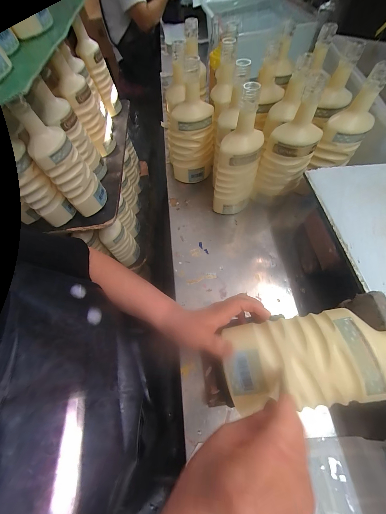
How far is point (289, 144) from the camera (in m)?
0.369
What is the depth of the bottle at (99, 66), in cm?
54.9
